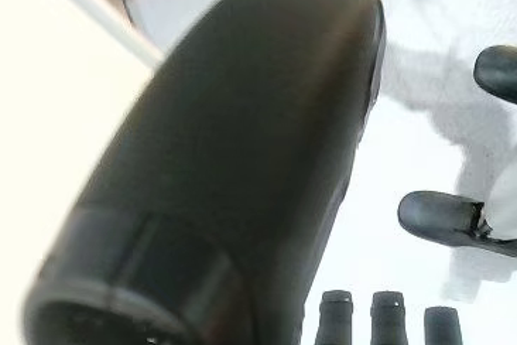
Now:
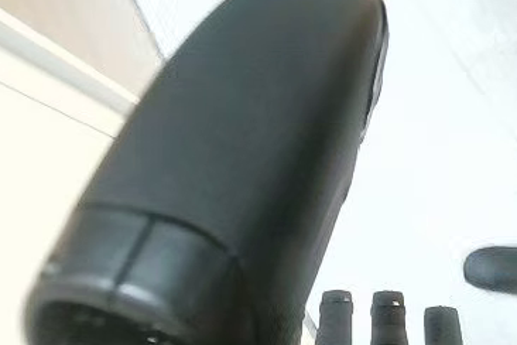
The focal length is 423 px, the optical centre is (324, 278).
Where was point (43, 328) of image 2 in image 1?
on the gripper
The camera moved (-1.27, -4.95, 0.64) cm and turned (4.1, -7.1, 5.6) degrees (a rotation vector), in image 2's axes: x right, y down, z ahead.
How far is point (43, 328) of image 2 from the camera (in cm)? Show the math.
Match in image 1: it moves with the camera, so can't triangulate
Estimated depth ~ 4.8 cm
